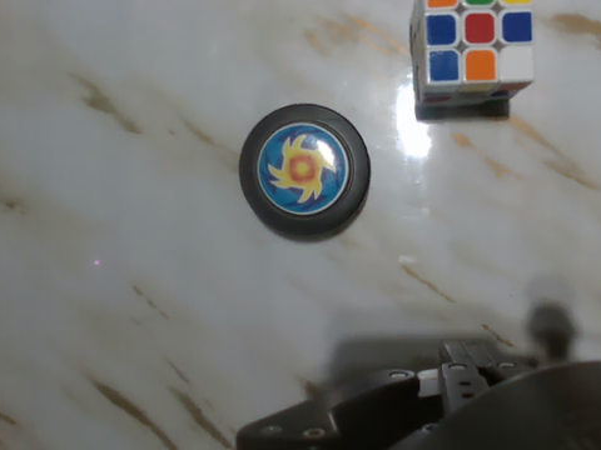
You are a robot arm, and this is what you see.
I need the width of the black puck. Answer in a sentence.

It measures about 0.072 m.

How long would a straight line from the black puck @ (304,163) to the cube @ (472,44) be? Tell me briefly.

~0.106 m

